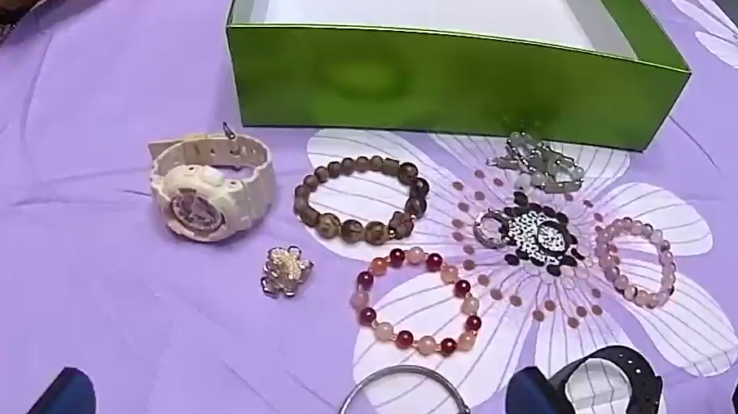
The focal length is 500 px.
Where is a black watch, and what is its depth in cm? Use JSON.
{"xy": [621, 396], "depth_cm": 19.7}
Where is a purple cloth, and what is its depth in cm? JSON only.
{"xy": [103, 331], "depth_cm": 22.5}
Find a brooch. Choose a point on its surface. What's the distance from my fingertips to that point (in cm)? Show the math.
Where the fingertips would meet: at (297, 358), depth ≈ 13.1 cm
Brooch: at (287, 272), depth ≈ 22.7 cm
Ahead = object depth − fingertip depth = 22.7 − 13.1 = 9.6 cm
Right of the fingertips ≈ -0.5 cm
Down from the fingertips ≈ -1.4 cm
Total distance = √(ahead² + right² + down²) = √(9.6² + (-0.5)² + (-1.4)²) = 9.7 cm
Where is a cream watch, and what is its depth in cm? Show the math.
Position in the image: (213, 193)
Edges: (153, 198), (275, 176)
Size in the image = √((275 − 153)² + (198 − 176)²) = 124 px
True size ≈ 6.0 cm
Depth = focal length × true size / size in the image = 500 × 6.0 / 124 = 24.2 cm
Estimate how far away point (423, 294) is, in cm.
23.3
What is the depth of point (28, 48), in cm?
35.7
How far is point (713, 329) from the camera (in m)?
0.210
